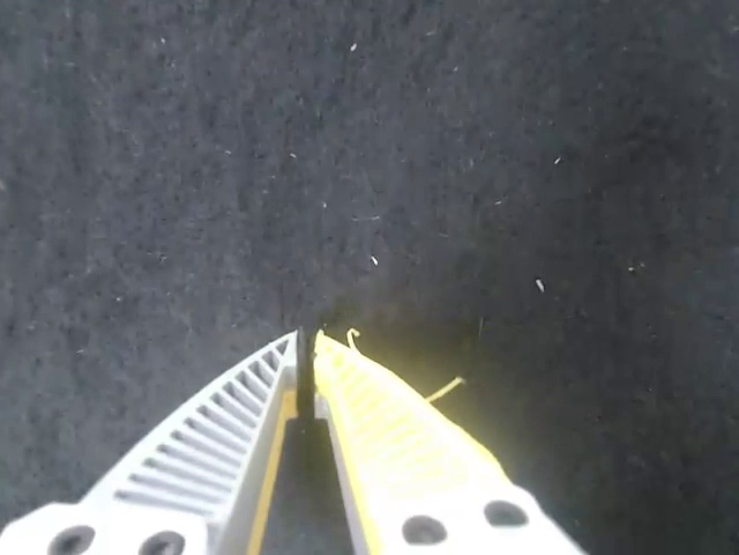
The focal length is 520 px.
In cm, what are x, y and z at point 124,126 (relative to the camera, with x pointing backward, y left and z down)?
(-13.2, 5.8, -3.6)

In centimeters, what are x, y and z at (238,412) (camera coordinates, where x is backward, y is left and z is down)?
(-9.7, 2.2, 2.6)

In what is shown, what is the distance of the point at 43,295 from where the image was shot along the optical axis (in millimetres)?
130

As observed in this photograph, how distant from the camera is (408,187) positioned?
13.2 cm

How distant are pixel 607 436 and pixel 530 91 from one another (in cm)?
8.8

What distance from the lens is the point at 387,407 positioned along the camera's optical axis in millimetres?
97

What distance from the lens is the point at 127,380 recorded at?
129mm

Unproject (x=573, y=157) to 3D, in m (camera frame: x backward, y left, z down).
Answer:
(-0.133, -0.055, -0.028)

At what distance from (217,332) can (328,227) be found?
3.8 cm

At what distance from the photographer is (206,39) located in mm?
133

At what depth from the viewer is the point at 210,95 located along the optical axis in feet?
0.43

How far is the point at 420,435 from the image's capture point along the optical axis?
0.09 m

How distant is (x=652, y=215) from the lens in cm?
13.2

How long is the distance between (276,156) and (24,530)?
0.303 feet

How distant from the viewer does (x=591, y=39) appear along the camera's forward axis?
13.4 centimetres

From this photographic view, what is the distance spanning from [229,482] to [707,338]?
0.12 meters

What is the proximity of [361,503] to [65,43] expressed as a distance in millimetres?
130

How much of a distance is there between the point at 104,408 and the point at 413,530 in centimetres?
9.0
